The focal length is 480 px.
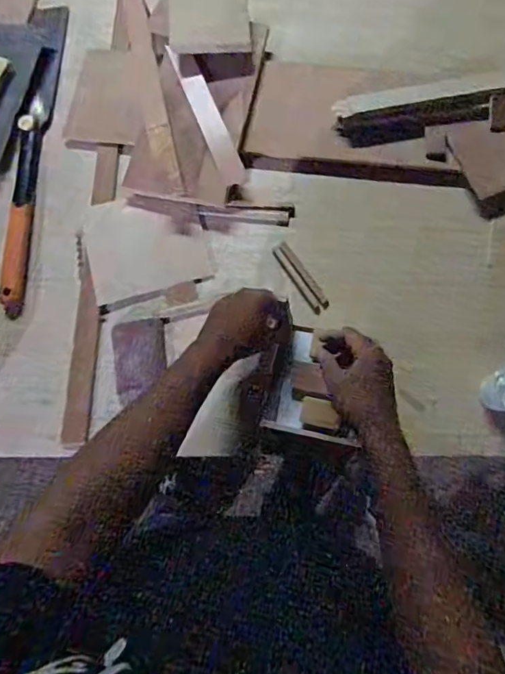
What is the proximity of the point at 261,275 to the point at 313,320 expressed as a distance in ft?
0.34

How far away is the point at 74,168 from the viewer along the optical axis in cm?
76.8

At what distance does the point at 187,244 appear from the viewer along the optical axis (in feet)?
2.42

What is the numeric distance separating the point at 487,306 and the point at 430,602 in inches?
17.12

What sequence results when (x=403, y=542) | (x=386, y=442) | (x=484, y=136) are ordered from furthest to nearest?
(x=484, y=136) > (x=386, y=442) > (x=403, y=542)

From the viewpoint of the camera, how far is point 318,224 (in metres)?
0.74

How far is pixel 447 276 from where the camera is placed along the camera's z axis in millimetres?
722

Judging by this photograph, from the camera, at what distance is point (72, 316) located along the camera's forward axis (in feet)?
2.40

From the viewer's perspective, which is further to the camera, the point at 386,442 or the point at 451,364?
the point at 451,364

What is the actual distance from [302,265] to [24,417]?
441 mm

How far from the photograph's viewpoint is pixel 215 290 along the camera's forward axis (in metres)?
0.73

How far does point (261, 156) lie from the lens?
2.411 feet

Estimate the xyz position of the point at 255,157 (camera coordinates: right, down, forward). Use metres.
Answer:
(0.007, -0.284, 0.734)

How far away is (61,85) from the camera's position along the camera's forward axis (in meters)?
0.81

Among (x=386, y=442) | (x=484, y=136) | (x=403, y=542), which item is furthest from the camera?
(x=484, y=136)

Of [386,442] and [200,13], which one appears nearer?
[386,442]

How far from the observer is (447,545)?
441 millimetres

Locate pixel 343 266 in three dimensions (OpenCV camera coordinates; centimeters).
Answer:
(14.6, -11.3, 73.7)

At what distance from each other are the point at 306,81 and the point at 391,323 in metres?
0.43

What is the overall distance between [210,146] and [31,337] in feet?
1.25

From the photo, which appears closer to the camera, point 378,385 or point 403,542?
point 403,542

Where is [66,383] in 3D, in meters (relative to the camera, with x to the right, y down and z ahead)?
(-0.254, 0.059, 0.718)

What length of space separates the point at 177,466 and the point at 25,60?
0.73m
